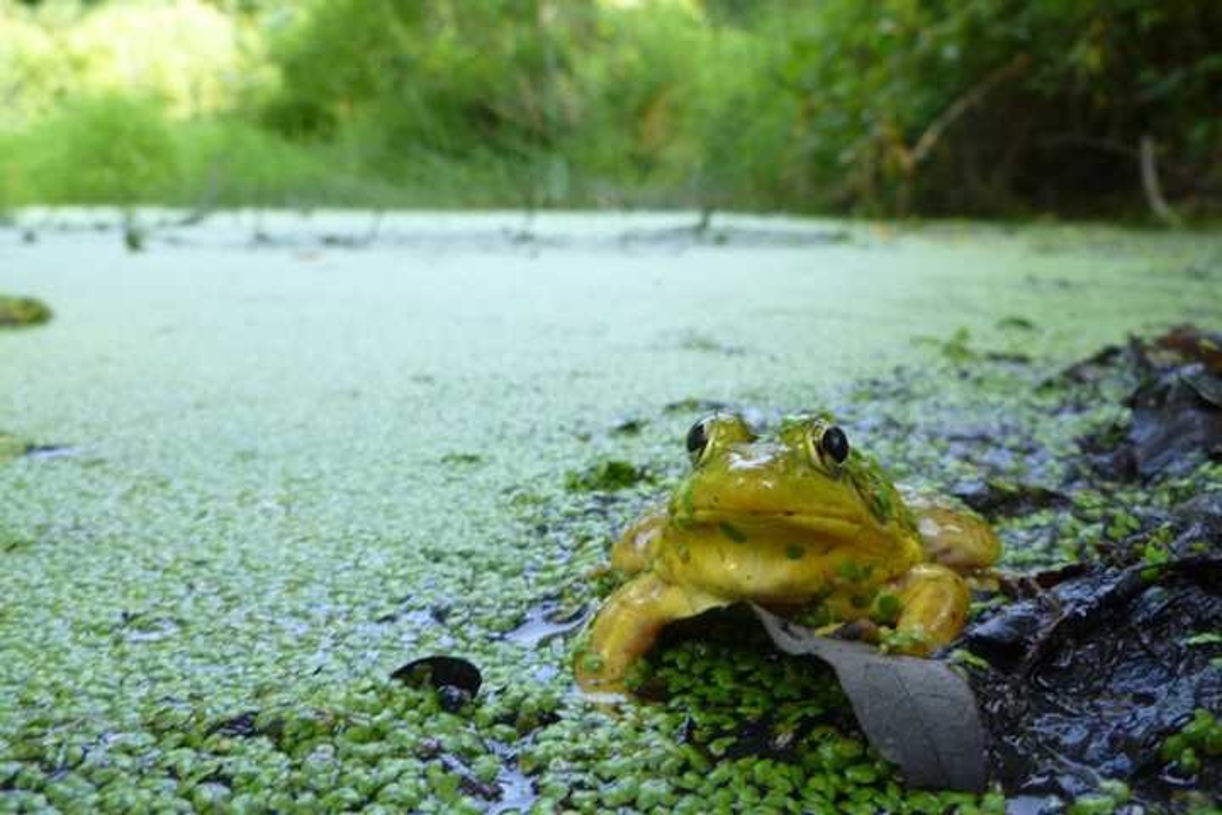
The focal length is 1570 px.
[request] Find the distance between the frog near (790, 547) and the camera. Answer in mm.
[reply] about 287mm
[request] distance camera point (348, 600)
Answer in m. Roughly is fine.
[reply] about 0.33m
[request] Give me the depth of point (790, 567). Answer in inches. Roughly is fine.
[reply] about 11in
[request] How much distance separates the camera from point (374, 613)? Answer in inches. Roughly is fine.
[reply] about 13in
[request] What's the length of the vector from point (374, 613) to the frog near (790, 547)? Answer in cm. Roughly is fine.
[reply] about 9cm
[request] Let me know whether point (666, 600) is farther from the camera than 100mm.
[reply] yes
